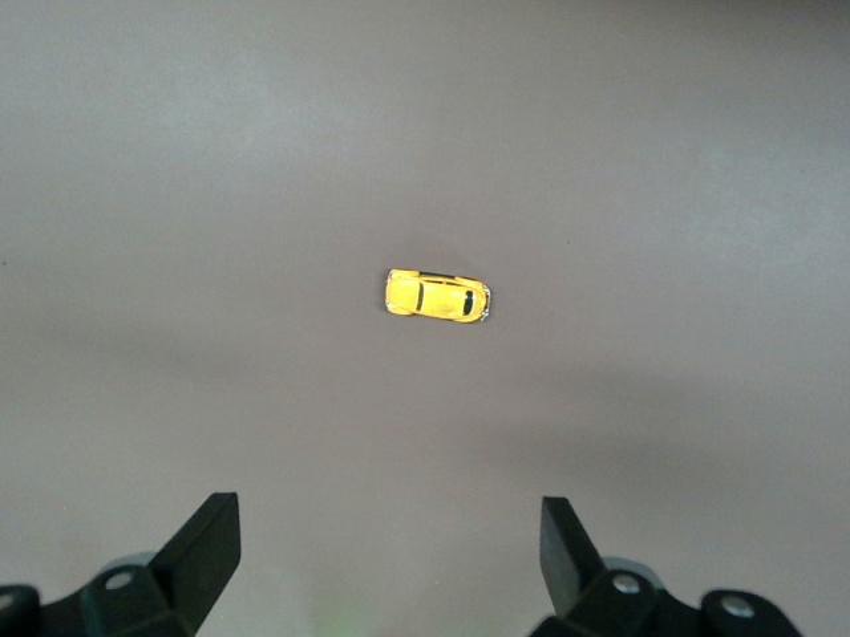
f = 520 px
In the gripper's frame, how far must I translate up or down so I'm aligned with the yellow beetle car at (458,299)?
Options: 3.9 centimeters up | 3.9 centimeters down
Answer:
3.9 centimeters up
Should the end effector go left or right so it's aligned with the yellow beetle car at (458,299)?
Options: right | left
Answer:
right
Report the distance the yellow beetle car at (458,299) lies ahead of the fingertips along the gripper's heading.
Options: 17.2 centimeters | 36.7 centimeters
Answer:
36.7 centimeters
